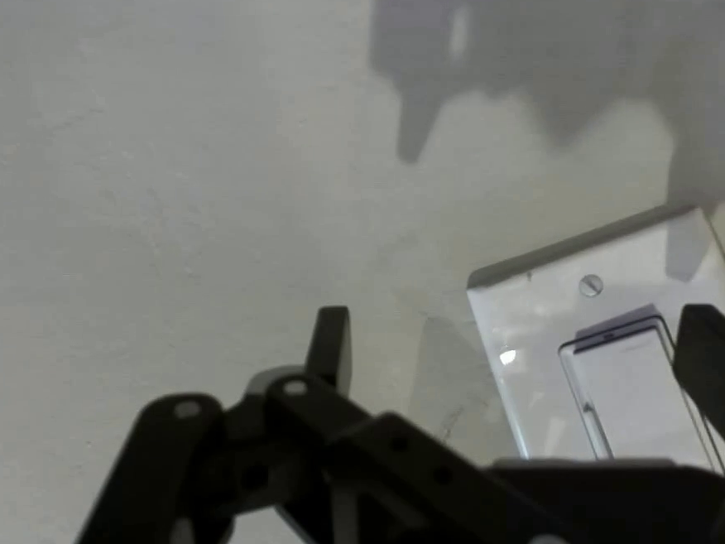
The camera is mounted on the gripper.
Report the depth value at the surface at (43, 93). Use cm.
It's 29.0 cm away.
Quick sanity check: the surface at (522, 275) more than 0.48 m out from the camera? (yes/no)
no
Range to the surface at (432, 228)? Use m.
Around 0.212 m.
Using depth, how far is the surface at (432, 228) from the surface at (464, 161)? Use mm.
Somewhere around 26 mm.
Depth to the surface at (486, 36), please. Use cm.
Somewhere near 21.1 cm.
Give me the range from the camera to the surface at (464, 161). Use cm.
The surface at (464, 161) sits about 20.9 cm away.
